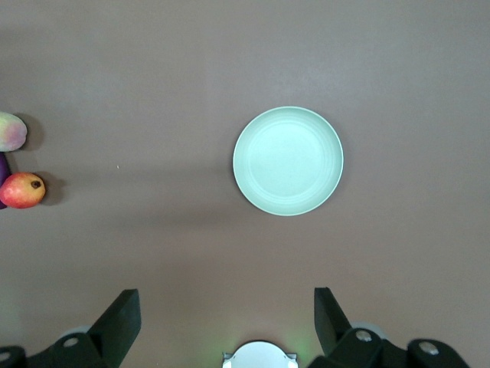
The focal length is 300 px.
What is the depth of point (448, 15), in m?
0.553
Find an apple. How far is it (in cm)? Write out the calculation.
Location: (23, 191)
Endpoints: (22, 172), (22, 208)
Apparent span = 208 - 172 = 36 px
True span ≈ 7.4 cm
Depth = focal length * true span / apparent span = 300 * 7.4 / 36 = 61.7 cm
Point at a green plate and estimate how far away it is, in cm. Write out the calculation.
Location: (288, 156)
Endpoints: (249, 200), (327, 121)
Apparent span = sqrt((327 - 249)^2 + (200 - 121)^2) = 111 px
True span ≈ 22.7 cm
Depth = focal length * true span / apparent span = 300 * 22.7 / 111 = 61.4 cm
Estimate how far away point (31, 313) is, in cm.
73.8
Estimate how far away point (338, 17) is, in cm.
56.3
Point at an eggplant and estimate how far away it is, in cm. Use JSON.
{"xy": [5, 172], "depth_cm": 63.4}
